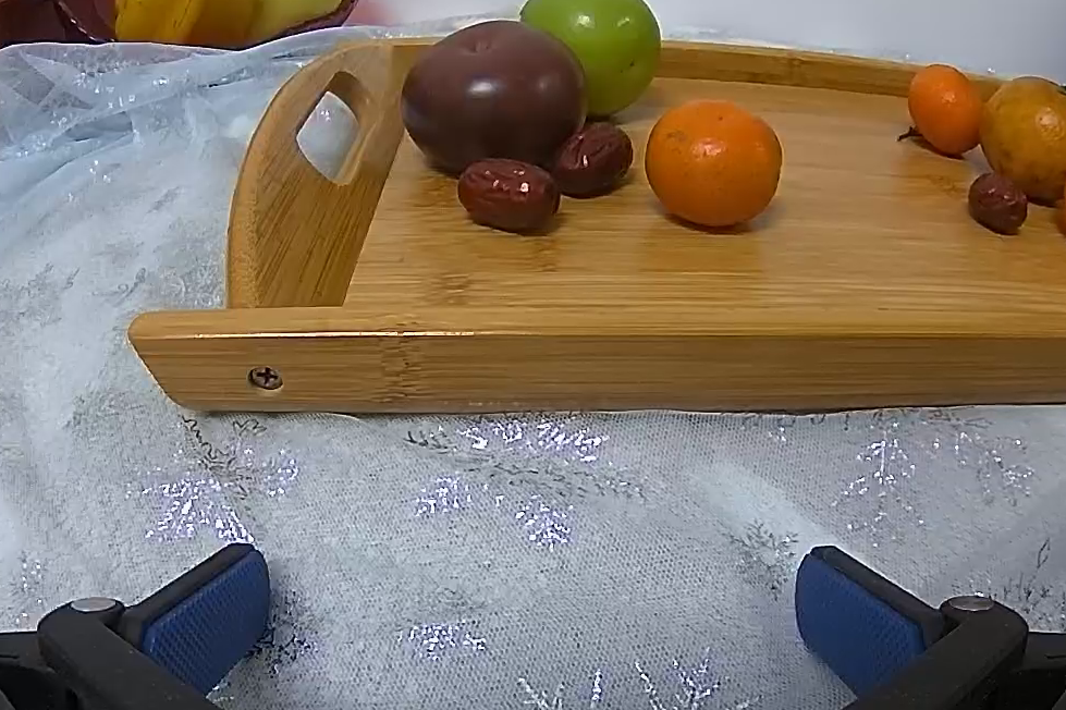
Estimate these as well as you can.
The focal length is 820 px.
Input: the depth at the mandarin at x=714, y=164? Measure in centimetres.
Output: Approximately 23.2 centimetres
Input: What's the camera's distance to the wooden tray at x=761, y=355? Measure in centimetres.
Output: Approximately 17.6 centimetres
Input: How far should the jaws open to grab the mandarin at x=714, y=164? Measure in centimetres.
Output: Approximately 4.2 centimetres
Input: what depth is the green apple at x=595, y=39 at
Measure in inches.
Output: Approximately 11.6 inches
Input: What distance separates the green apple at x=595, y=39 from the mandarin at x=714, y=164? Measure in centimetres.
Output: Approximately 9.6 centimetres
